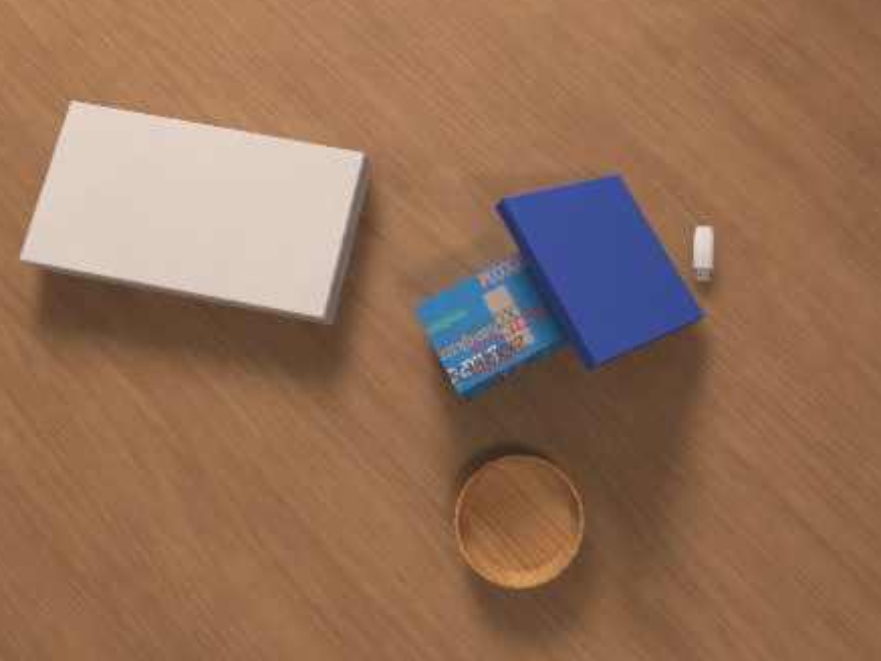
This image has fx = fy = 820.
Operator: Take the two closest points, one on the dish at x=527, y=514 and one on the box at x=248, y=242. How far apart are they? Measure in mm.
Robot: 119 millimetres
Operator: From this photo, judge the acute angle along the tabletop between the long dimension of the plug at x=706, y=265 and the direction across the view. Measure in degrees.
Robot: 85°
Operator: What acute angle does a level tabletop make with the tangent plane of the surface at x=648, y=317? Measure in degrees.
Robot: 39°
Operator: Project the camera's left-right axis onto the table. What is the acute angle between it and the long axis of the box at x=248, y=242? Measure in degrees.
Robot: 12°
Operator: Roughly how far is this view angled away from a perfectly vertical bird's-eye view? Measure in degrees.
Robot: 12°
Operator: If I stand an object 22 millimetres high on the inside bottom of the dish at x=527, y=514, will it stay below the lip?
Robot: No
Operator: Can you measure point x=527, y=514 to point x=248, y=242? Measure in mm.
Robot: 218 millimetres
